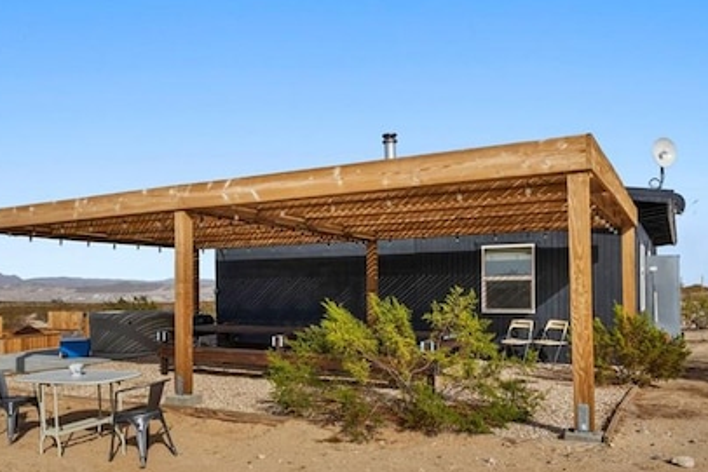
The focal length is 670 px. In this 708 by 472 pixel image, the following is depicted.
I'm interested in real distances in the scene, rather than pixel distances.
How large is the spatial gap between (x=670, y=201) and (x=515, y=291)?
308cm

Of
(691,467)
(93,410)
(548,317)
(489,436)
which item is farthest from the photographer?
(548,317)

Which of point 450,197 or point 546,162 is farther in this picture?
point 450,197

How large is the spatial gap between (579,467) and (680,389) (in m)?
4.97

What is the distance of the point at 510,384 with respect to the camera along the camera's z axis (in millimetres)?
6581

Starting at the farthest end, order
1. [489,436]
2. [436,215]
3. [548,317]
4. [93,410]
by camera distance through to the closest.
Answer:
[548,317], [436,215], [93,410], [489,436]

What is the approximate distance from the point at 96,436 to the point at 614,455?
4827 mm

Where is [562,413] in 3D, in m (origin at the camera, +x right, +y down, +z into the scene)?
(2.29, 1.98, 7.67)

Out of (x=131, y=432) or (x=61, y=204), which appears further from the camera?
(x=61, y=204)

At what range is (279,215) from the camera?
31.3 ft

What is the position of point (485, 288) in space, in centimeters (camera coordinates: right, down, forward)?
(255, 103, 1342)

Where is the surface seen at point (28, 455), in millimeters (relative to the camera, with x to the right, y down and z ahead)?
(-2940, 1993, 5718)

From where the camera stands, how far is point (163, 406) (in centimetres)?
777

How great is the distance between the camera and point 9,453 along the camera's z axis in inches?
227

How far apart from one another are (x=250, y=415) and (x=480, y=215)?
4703 millimetres

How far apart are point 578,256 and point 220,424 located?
402 cm

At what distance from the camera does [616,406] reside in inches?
303

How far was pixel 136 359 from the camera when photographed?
44.7 feet

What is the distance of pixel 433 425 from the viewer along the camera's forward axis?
657 centimetres

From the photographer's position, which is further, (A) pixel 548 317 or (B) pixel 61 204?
(A) pixel 548 317

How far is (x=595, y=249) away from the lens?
495 inches

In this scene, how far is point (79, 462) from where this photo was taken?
18.1 feet

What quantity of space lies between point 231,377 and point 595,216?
6207 mm
